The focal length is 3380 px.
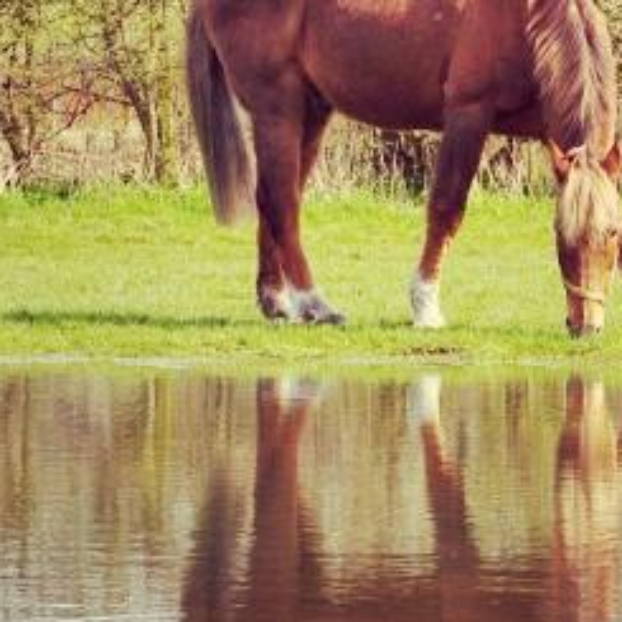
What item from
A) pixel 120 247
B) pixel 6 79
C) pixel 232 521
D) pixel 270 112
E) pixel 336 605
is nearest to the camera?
pixel 336 605

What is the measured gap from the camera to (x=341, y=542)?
11.2 meters

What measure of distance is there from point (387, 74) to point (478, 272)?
3094 mm

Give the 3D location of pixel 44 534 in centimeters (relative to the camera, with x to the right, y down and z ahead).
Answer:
(-89, 75, 1139)

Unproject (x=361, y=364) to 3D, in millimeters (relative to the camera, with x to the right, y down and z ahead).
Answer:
(257, 270, 17127)

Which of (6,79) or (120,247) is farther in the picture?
(6,79)

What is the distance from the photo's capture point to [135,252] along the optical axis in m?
23.9

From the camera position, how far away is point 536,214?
86.1 ft

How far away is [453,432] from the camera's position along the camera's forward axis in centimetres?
1446

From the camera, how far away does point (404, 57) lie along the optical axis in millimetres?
19150

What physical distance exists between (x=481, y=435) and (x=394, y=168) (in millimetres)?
13754

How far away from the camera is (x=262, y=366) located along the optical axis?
1708 cm

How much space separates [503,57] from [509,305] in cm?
176

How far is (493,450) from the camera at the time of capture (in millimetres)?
13806

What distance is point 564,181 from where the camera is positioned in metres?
17.6

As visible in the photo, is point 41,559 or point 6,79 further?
point 6,79

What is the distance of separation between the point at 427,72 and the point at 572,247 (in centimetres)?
214

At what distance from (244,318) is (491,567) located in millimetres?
8860

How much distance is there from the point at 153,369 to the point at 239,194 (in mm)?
3039

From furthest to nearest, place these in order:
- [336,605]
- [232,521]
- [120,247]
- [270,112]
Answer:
1. [120,247]
2. [270,112]
3. [232,521]
4. [336,605]

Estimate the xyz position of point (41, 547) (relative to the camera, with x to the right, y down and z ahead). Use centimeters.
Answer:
(-87, 77, 1107)

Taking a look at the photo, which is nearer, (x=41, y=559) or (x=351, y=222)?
(x=41, y=559)

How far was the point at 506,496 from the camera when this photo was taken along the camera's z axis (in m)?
12.3
